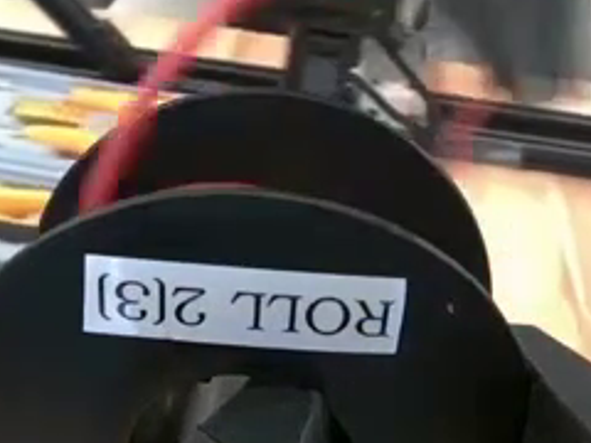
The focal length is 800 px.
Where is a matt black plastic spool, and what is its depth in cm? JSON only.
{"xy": [50, 387], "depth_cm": 9.0}
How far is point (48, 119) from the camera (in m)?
0.544
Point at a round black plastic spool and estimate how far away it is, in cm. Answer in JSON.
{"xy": [281, 141], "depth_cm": 11.0}
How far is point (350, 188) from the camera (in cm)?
11.2
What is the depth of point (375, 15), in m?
0.561
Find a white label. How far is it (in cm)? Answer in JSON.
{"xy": [153, 301], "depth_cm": 8.6}
